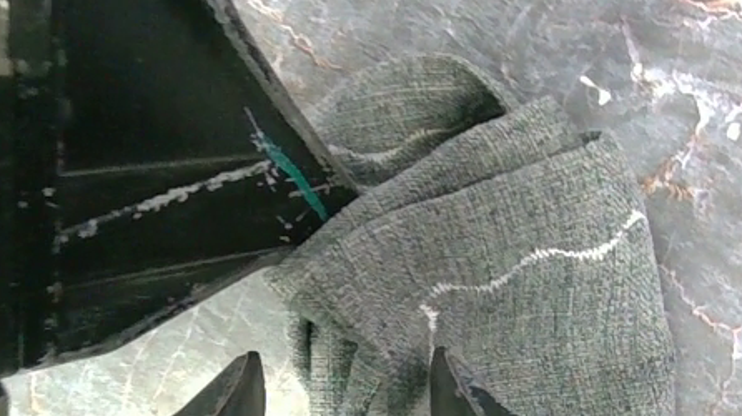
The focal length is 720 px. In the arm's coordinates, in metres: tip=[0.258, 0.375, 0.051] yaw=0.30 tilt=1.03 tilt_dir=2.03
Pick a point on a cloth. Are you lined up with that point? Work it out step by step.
Cloth: pixel (483, 257)
Spot straight below the gripper: (355, 370)
Error right in the image ≈ 0.029 m
Error up in the image ≈ 0.022 m
Image right, in the arm's axes = (cos(yaw), sin(yaw)) = (cos(0.30), sin(0.30)) = (0.955, 0.296)
Image up, in the arm's axes = (-sin(yaw), cos(yaw)) = (-0.296, 0.955)
Move = error right · image right + error up · image up = 0.029 · (0.955, 0.296) + 0.022 · (-0.296, 0.955) = (0.021, 0.030) m
Goal = tip + move = (0.258, 0.375) + (0.021, 0.030) = (0.279, 0.405) m
Distance to move = √(0.021² + 0.030²) = 0.037 m
Lined up (within 0.02 m)? 0.037 ≥ 0.02, so no
